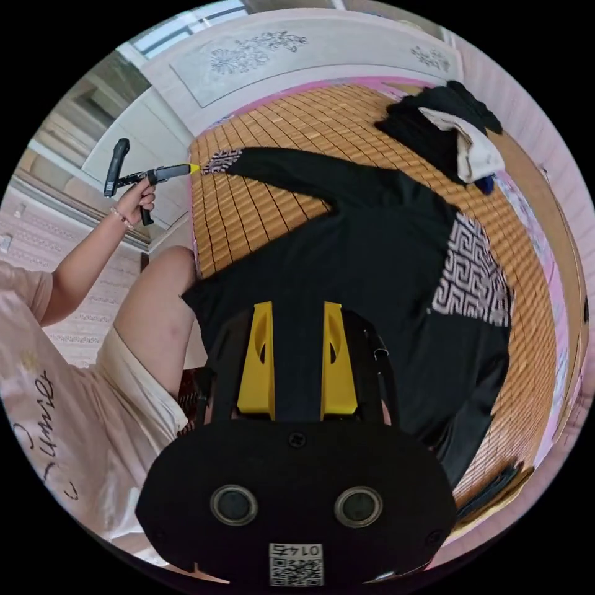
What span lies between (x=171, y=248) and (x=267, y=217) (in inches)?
9.78

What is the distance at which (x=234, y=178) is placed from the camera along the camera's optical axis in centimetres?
35.3

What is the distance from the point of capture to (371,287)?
0.820ft

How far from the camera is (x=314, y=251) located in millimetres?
272

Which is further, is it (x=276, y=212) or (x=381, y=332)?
(x=276, y=212)

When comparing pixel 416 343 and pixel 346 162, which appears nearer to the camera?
pixel 416 343

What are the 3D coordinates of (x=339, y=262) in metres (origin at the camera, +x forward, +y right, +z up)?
(0.263, 0.065, 0.063)

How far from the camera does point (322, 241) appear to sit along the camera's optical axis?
0.272 metres

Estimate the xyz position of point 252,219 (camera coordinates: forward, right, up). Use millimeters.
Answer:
(314, -91, 164)

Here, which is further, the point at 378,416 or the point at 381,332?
the point at 381,332

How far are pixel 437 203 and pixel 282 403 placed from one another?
1.492 feet

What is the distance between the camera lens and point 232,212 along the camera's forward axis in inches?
12.99

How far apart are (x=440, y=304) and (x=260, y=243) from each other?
12.93 inches

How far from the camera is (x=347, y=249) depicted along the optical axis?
0.263 meters

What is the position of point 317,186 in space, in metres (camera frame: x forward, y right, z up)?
(0.293, 0.037, 0.227)

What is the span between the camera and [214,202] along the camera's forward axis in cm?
35.0

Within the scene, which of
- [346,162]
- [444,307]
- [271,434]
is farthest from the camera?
[346,162]

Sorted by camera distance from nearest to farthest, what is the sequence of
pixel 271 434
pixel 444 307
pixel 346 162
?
1. pixel 271 434
2. pixel 444 307
3. pixel 346 162

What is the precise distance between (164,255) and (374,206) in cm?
45.5

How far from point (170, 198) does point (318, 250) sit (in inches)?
53.46

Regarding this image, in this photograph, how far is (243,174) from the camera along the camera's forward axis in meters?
0.344

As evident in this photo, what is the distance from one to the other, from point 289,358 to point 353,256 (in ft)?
0.615

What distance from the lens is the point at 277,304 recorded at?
27.3 centimetres
